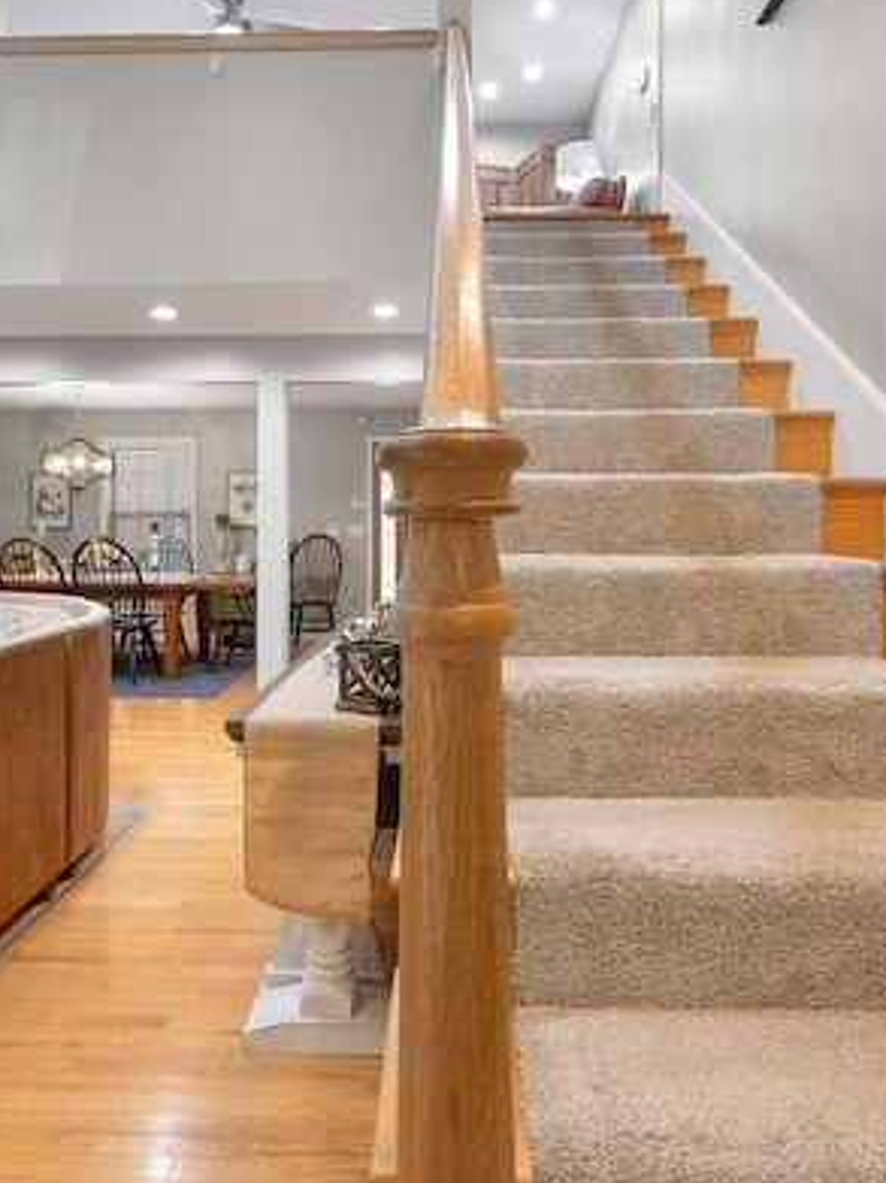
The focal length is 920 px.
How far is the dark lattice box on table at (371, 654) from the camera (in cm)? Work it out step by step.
Endpoints: (379, 605), (389, 718)
Real size ≈ 25.2 cm
Size in pixels = √((389 − 379)² + (718 − 605)²) = 113 px
Depth = focal length × real size / size in pixels = 920 × 25.2 / 113 = 205.2 cm
